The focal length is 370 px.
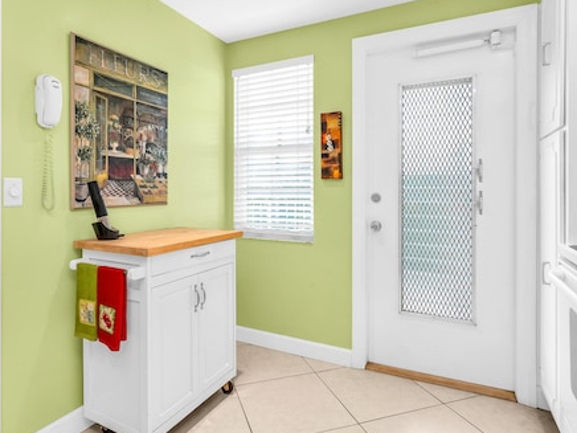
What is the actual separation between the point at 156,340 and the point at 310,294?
51.7 inches

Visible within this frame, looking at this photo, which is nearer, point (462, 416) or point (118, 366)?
point (118, 366)

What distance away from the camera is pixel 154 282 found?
167cm

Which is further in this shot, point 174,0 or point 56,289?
point 174,0

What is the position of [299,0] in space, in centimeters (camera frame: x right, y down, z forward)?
(7, -140, 230)

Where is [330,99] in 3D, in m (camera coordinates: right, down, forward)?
(0.29, -0.84, 2.60)

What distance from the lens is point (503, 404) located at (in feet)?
7.22

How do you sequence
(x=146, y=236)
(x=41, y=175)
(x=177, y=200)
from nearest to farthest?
(x=41, y=175) → (x=146, y=236) → (x=177, y=200)

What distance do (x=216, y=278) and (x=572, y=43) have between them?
2.00 metres

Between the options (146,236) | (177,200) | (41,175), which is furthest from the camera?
(177,200)

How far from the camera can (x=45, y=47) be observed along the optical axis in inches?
64.0

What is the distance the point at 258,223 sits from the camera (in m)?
2.97

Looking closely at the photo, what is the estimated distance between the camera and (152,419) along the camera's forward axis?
1.69m

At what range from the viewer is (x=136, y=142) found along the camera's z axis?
2.14 metres

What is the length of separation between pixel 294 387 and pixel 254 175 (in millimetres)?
1548

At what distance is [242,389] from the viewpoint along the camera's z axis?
7.61 feet

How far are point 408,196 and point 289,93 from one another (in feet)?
3.83

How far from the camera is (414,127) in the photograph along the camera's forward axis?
243cm

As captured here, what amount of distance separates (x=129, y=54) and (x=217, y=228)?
4.64 ft

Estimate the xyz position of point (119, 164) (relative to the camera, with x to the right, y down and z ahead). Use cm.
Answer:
(-97, -30, 204)

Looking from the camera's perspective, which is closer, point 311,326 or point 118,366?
point 118,366

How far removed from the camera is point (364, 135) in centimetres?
251

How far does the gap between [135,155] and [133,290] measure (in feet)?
2.84
